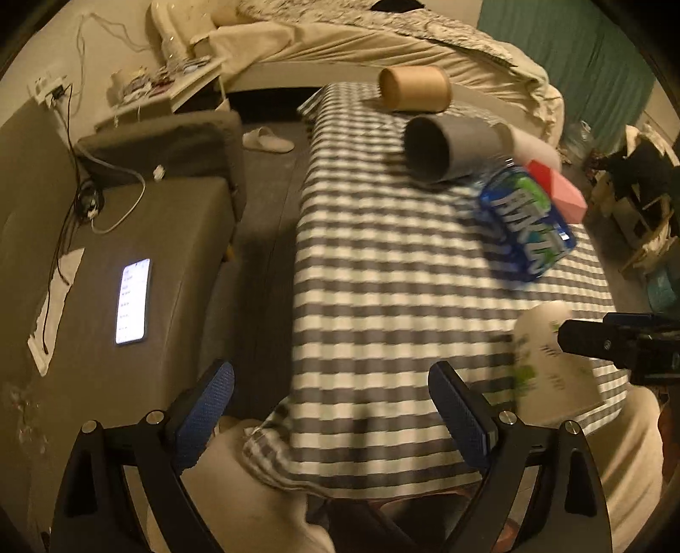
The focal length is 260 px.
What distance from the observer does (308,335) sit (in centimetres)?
16.4

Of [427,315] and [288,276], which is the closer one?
[427,315]

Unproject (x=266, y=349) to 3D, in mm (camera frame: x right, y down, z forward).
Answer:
(-190, 187, 641)

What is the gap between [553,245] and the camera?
155mm

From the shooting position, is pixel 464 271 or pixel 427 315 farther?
pixel 464 271

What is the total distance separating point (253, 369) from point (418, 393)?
557 mm

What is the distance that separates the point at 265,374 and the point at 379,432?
1.762 feet

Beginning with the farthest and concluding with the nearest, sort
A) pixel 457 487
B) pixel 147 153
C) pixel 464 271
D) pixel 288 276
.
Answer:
pixel 288 276
pixel 147 153
pixel 464 271
pixel 457 487

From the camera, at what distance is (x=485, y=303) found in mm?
187

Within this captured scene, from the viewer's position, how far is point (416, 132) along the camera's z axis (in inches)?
9.14

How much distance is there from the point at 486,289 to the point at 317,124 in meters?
0.280

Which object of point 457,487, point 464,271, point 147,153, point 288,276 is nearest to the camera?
point 457,487

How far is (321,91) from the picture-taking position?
1.325ft

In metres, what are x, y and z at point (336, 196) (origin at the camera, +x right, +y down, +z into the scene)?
(-0.003, -0.071, 0.228)

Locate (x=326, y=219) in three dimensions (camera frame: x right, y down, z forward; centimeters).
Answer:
(-1.1, -4.7, 21.4)

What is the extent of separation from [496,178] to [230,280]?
28.23 inches

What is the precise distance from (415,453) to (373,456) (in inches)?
1.07

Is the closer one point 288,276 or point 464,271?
point 464,271

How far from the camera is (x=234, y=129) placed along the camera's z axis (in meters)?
0.487

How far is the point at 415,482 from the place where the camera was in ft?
0.398

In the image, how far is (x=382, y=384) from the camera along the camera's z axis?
0.500 feet

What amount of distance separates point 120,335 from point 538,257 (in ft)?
1.883

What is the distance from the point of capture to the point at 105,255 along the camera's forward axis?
0.406 meters
